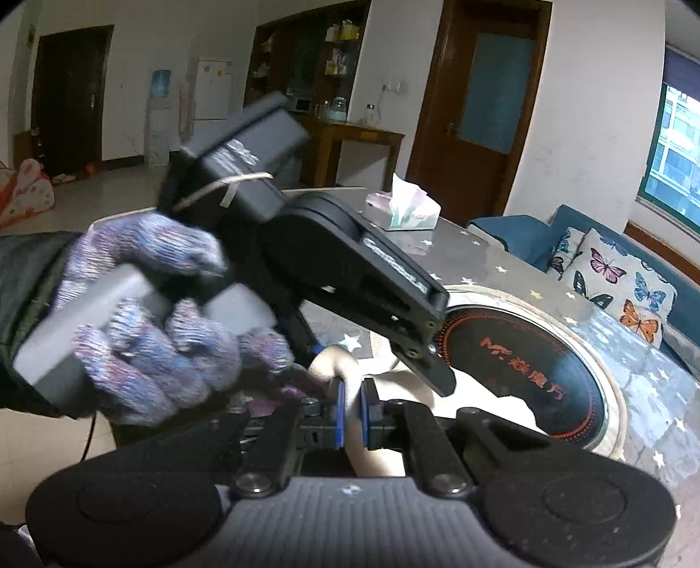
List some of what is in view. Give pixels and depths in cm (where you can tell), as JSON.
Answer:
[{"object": "blue sofa", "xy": [629, 246], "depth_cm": 127.0}, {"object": "large window", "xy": [683, 157]}, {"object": "brown door", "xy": [486, 108], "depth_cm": 208.9}]

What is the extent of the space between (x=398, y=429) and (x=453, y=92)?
2701 millimetres

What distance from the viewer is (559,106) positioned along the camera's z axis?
1519 millimetres

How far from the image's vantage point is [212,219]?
13.7 cm

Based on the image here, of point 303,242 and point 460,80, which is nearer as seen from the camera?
point 303,242

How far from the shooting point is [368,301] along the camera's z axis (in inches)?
6.23

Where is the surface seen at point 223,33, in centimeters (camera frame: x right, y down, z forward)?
(-165.2, -334.6, 322.6)

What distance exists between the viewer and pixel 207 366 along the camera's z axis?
12.2cm

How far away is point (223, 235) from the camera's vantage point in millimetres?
140

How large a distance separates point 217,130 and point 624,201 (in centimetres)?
211.1

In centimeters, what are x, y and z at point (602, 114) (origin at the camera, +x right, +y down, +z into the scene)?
(146.1, -102.2, 133.1)

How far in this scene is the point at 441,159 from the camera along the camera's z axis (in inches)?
94.41

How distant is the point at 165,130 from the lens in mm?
3447

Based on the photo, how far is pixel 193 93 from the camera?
10.694 ft

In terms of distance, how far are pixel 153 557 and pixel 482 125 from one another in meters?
2.657

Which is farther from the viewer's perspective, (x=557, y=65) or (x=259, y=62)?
(x=259, y=62)

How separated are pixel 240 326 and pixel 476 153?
8.051ft

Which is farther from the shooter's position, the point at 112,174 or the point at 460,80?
the point at 112,174
